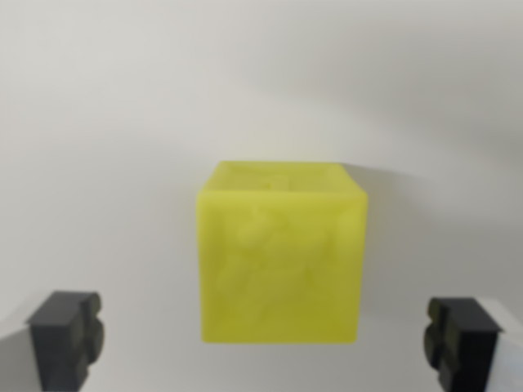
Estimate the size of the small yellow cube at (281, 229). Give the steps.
True size: about 6.9 cm
Edges: (281, 162), (281, 342)
Apparent size = 342 - 162 = 180 px
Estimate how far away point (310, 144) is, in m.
0.17
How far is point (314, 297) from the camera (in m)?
0.14
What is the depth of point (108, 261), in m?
0.19
